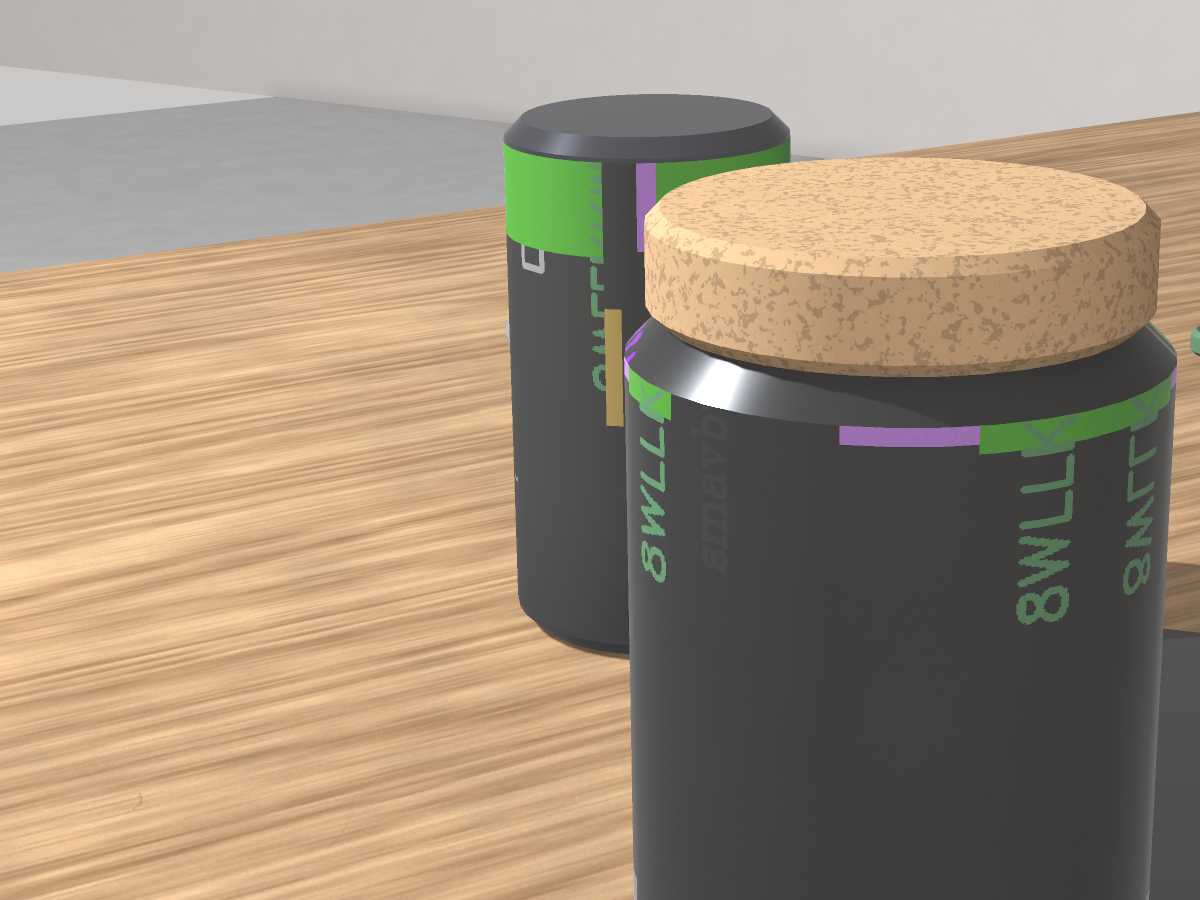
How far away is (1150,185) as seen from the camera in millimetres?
1075

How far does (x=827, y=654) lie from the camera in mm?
306

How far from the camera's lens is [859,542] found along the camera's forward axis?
11.84 inches

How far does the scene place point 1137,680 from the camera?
0.32m

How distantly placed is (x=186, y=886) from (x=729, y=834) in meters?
0.17

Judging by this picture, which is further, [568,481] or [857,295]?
[568,481]

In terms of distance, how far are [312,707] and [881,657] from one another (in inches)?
10.31

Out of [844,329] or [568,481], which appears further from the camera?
[568,481]

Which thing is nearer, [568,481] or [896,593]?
[896,593]

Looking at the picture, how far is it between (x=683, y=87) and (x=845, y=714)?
167.75 inches

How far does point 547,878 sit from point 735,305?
19.2cm

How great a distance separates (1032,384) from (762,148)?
0.25 metres

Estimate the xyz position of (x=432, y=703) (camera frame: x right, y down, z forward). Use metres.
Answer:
(-0.037, 0.057, 0.546)

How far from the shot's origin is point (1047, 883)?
31.8cm

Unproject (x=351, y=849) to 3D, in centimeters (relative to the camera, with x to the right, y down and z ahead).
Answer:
(-4.9, 7.8, 47.8)

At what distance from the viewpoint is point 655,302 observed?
0.32 metres

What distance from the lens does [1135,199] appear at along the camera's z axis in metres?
0.32

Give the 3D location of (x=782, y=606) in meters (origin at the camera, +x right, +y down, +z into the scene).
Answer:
(0.023, 0.020, 0.307)

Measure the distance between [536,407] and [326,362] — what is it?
27.2cm

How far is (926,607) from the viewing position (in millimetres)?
302

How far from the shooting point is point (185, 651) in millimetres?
578
